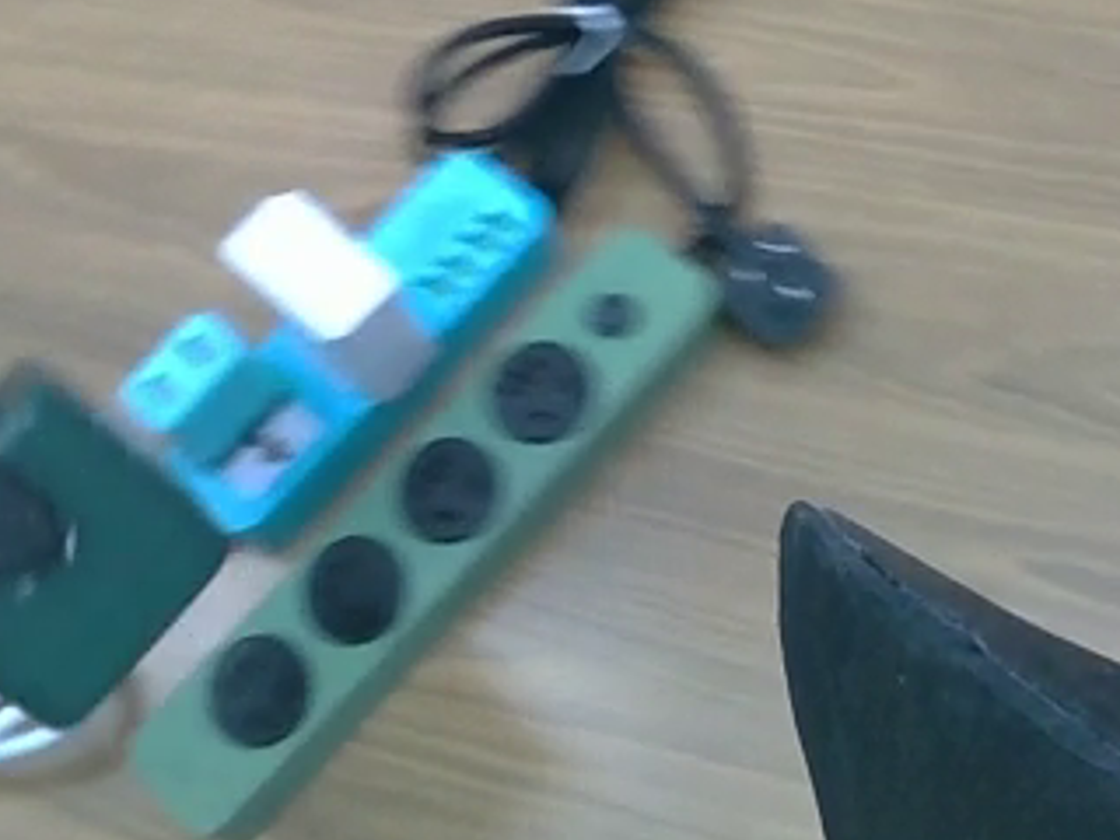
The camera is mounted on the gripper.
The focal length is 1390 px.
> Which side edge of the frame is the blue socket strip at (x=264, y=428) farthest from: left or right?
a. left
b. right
b.
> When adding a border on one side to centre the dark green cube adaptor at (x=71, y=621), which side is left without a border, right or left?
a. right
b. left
a.
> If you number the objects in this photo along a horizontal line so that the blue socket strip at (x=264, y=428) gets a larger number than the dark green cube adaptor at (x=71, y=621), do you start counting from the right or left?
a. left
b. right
a.
